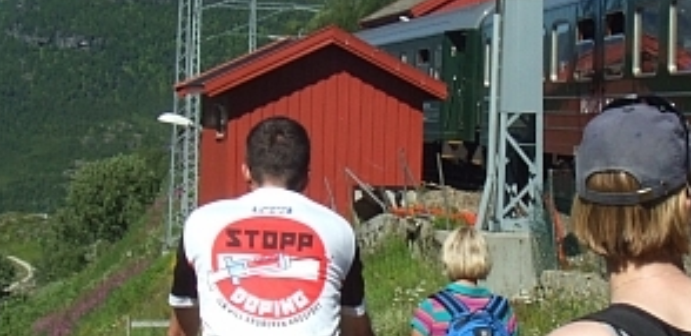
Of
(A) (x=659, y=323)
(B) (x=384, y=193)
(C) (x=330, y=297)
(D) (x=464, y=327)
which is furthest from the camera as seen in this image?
(B) (x=384, y=193)

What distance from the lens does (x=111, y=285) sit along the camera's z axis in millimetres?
41426

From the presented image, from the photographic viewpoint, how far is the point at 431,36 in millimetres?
34275

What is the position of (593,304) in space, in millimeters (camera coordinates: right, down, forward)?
(2167, 1192, 14949)

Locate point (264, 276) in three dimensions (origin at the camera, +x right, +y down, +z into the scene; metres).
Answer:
(-0.23, 0.31, 4.84)

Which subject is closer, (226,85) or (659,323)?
(659,323)

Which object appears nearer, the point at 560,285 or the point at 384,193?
the point at 560,285

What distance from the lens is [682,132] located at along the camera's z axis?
10.4 feet

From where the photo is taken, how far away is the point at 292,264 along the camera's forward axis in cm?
485

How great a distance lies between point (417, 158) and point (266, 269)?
87.5 feet

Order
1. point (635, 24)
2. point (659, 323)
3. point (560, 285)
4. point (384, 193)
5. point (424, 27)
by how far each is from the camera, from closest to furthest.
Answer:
1. point (659, 323)
2. point (560, 285)
3. point (635, 24)
4. point (384, 193)
5. point (424, 27)

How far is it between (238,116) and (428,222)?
8.95 m

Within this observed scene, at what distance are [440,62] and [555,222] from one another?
1394 centimetres

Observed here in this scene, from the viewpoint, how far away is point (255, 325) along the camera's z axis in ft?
15.8

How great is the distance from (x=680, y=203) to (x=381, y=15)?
54.1 metres

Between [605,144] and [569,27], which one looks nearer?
[605,144]

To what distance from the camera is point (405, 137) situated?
102 ft

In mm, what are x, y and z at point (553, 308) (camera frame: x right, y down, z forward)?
(1811, 1229, 14888)

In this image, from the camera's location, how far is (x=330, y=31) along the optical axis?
30120mm

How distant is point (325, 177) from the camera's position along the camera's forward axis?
30599 millimetres

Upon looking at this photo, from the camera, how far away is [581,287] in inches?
636

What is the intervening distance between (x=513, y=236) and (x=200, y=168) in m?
16.7

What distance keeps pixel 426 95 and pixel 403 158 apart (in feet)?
4.08
